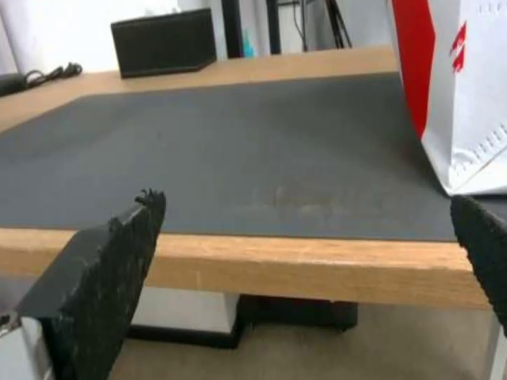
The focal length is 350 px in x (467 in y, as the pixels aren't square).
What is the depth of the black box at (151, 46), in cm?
80.4
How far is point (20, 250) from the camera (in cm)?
30.3
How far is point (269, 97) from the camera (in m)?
0.531
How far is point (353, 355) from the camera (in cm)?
114.7
